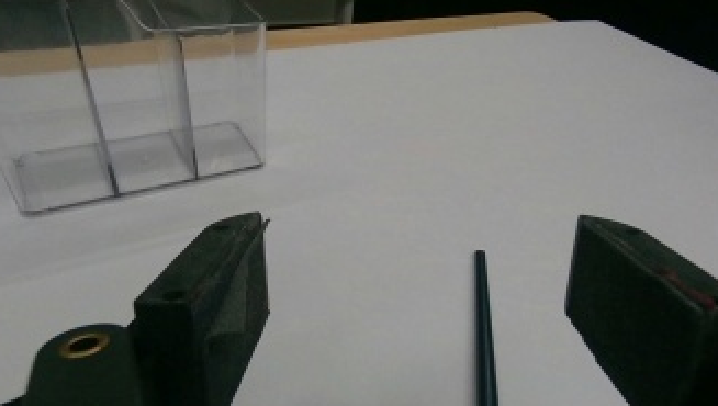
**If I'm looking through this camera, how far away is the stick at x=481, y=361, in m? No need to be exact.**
0.20 meters

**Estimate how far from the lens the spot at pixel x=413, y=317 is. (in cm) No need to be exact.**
21 centimeters

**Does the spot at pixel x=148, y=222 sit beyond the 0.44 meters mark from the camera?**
no

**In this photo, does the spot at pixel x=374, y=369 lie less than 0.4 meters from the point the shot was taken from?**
yes

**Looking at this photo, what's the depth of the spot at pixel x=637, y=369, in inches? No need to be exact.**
3 inches

